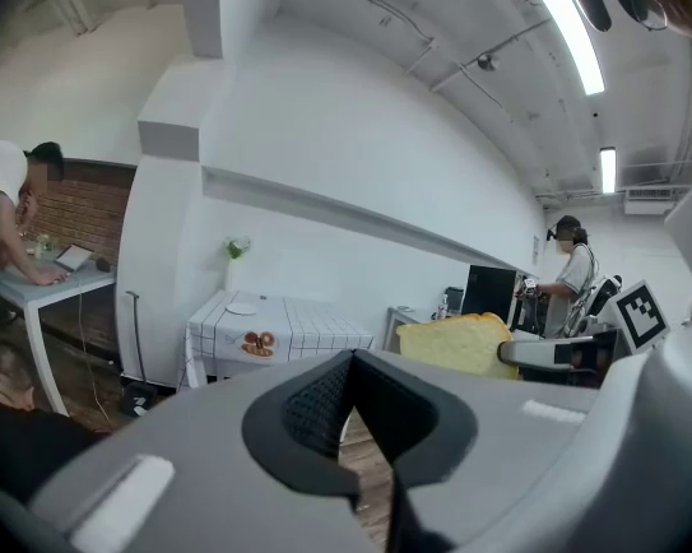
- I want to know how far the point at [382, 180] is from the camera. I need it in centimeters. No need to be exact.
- 128 centimeters
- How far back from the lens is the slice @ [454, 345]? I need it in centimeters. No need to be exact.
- 20 centimeters
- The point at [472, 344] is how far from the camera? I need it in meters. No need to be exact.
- 0.19 meters
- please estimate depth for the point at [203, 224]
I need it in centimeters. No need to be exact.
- 101 centimeters
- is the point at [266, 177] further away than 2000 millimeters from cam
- no
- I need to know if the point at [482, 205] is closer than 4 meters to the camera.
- yes
